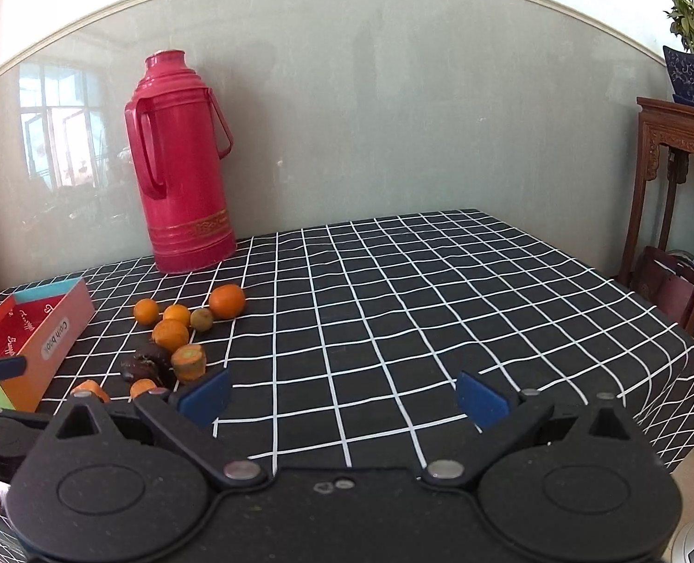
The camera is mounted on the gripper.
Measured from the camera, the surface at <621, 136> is 696 mm away.
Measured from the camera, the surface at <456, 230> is 571 mm away.
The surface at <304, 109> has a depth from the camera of 568 mm.
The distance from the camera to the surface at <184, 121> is 418 mm.
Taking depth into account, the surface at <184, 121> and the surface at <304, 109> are 231 mm apart.
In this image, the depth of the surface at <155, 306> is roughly 363 mm.
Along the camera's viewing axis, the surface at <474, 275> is 413 mm out.
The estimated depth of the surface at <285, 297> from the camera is 402 mm.
